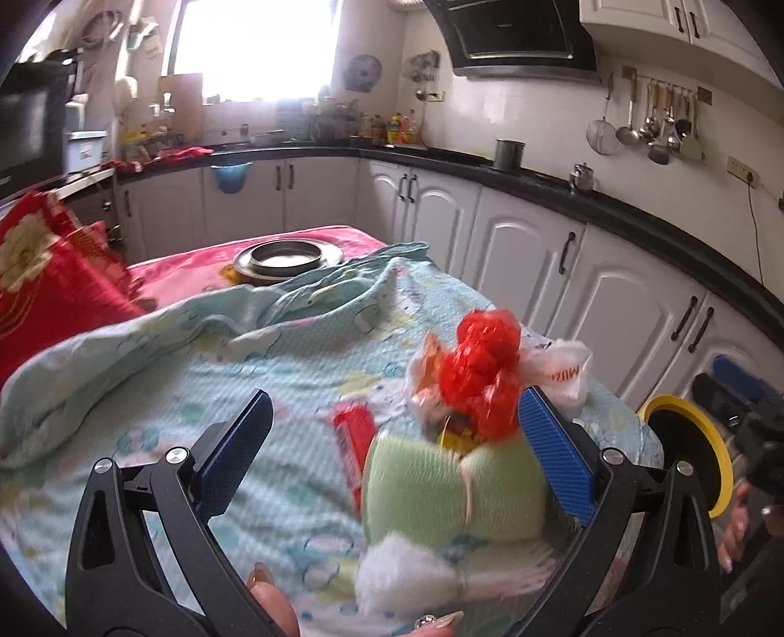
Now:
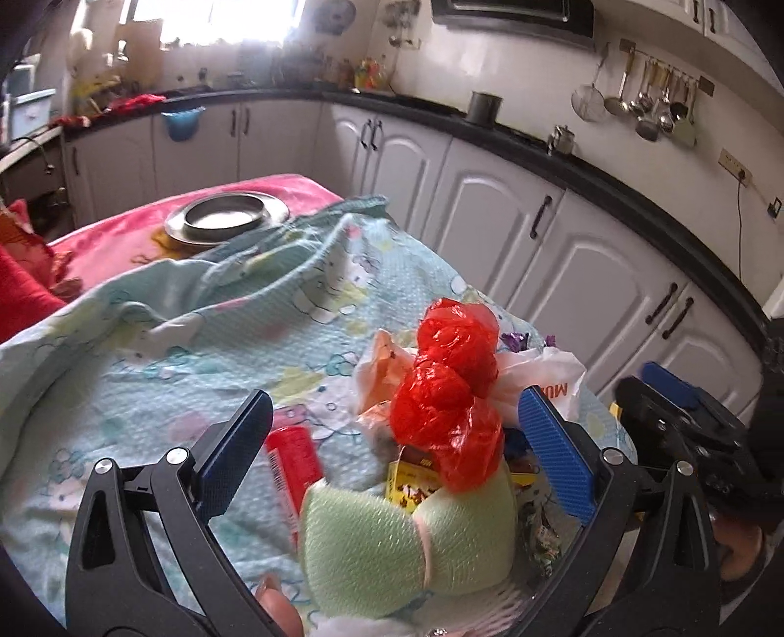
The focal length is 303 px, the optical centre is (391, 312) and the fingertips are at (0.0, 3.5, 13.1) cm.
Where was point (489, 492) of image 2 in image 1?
[517, 445]
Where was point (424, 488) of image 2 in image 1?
[465, 453]
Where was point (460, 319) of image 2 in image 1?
[488, 317]
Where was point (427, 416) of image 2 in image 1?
[465, 379]
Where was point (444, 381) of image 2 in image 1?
[477, 355]
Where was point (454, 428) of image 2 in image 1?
[486, 386]
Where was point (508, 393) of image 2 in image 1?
[529, 375]
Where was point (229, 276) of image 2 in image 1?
[298, 303]
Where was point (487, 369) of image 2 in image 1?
[511, 350]
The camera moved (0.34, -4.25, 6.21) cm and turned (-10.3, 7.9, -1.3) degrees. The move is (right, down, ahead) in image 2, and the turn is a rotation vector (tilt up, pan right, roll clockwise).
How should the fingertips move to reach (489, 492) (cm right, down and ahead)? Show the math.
Match in image 1: (517, 445)
Lens distortion: too large to triangulate
Estimated depth ≈ 14.2 cm
Right of the camera ≈ 5.5 cm
Down from the camera ≈ 10.2 cm
Offset = (right, down, depth) − fingertips = (5.5, 10.2, 14.2) − (0.0, 3.5, 13.1) = (5.5, 6.7, 1.1) cm
Would closing now pinch that exact spot? no
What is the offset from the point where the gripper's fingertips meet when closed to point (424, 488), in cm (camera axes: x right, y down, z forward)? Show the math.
Match in image 1: (465, 453)
Lens distortion: noticeable, but triangulation still works here
With the camera's turn undone = (465, 453) rotated by (10.3, -7.9, 1.3) degrees = (416, 390)
Parallax in y = 390 − 488 = -98 px
Pixels from centre = 390 − 312 = 78 px
Depth = (focal length × move down − pixels from centre × move ahead) / parallax = (303 × (-4.25) − 78 × 6.21) / (-98) = (-1287.75 − 484.38) / (-98) = -1772.13 / (-98) = 18.1 cm
Right of the camera ≈ 2.2 cm
Down from the camera ≈ 12.1 cm
Offset = (right, down, depth) − fingertips = (2.2, 12.1, 18.1) − (0.0, 3.5, 13.1) = (2.2, 8.6, 5.0) cm
Would closing now pinch that exact spot? no
